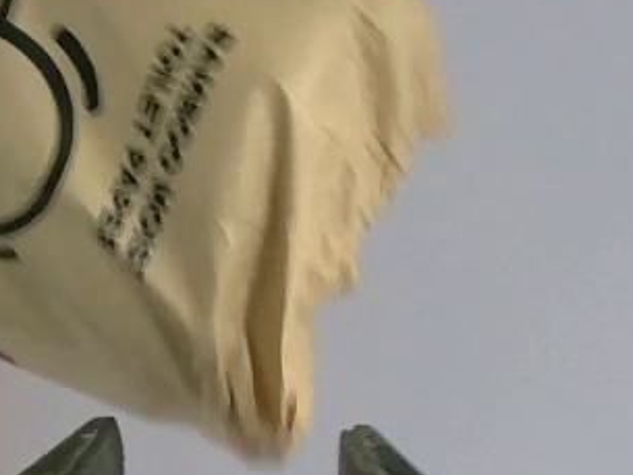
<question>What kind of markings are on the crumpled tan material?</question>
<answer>Black lettering and curved black lines</answer>
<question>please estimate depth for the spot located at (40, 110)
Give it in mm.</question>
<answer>127 mm</answer>
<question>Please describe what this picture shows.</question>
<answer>A crumpled tan paper bag or wrapper with black printing is seen against a plain greyish background, with two dark gripper tips at the bottom edge.</answer>
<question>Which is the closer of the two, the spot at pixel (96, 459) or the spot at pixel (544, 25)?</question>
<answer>The spot at pixel (96, 459)</answer>
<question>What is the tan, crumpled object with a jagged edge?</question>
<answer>A paper bag or wrapper</answer>
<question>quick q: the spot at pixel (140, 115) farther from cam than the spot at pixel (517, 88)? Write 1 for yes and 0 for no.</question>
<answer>0</answer>
